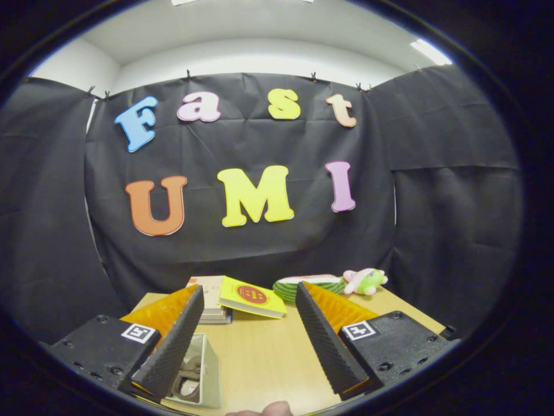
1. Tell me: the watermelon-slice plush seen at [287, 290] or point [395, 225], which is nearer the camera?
The watermelon-slice plush seen at [287, 290]
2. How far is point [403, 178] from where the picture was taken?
Roughly 103.4 centimeters
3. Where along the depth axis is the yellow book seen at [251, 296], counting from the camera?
Roughly 60.6 centimeters
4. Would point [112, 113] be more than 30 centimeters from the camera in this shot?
Yep
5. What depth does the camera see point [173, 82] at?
Roughly 71.7 centimeters
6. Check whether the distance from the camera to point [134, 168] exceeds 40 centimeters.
Yep
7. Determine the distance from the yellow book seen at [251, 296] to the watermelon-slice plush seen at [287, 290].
Roughly 15.6 centimeters
